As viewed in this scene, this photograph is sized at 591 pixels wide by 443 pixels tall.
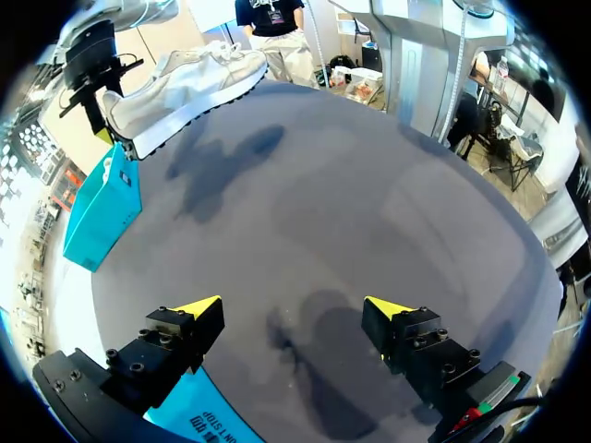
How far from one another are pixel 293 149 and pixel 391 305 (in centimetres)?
36.8

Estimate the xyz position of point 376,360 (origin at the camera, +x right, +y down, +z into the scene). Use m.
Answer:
(0.105, 0.171, 0.189)

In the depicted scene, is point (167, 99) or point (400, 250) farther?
point (400, 250)

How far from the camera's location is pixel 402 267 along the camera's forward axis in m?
0.240

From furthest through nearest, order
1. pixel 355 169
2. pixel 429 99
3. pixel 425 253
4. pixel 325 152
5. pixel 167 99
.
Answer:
pixel 429 99, pixel 325 152, pixel 355 169, pixel 425 253, pixel 167 99

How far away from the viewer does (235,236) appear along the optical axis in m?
0.314

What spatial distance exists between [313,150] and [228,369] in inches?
16.37

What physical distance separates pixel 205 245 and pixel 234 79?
27.7 centimetres

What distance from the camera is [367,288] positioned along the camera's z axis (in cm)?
23.7

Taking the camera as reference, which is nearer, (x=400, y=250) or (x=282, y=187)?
(x=400, y=250)

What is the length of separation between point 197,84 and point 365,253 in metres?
0.333

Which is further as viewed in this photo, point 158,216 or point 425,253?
point 158,216

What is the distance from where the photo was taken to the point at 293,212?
31.4cm

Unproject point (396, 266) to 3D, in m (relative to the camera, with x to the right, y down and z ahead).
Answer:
(0.143, 0.057, 0.242)

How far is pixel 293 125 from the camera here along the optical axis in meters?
0.433

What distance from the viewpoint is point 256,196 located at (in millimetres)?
347

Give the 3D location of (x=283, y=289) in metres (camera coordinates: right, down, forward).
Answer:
(-0.014, 0.087, 0.259)

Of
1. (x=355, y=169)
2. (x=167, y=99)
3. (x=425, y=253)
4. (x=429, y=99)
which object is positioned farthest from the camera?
(x=429, y=99)

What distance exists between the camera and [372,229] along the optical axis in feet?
0.902

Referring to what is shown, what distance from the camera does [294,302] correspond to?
9.76 inches

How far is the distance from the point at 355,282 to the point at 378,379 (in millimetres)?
142

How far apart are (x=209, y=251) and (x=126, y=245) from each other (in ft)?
0.967

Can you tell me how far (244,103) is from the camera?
0.564m
